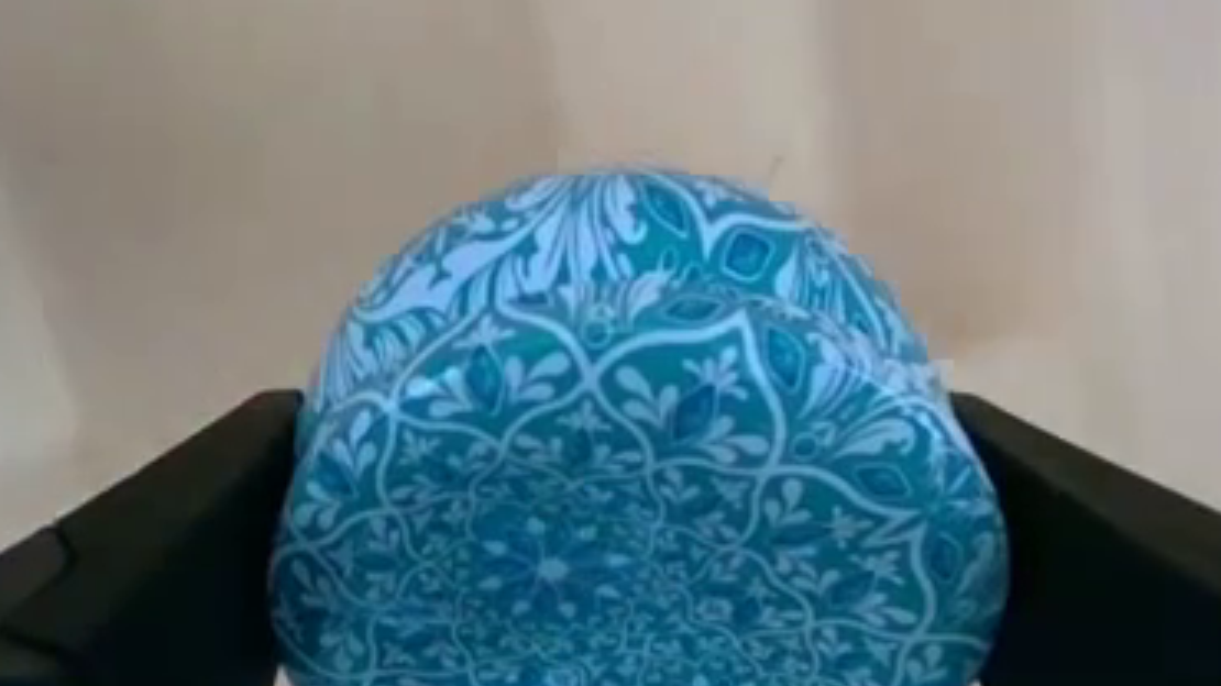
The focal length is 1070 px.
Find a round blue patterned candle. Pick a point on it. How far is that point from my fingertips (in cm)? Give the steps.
Where the fingertips would meet: pixel (631, 444), depth: about 10.9 cm
Round blue patterned candle: pixel (638, 582), depth: about 8.1 cm
Forward = object depth - fingertip depth = 8.1 - 10.9 = -2.8 cm
Right of the fingertips: about -0.2 cm
Down from the fingertips: about 0.6 cm
Straight-line distance = sqrt(forward^2 + right^2 + down^2) = sqrt((-2.8)^2 + (-0.2)^2 + 0.6^2) = 2.9 cm
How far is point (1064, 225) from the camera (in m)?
0.19
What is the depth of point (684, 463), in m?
0.08
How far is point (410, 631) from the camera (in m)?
0.08
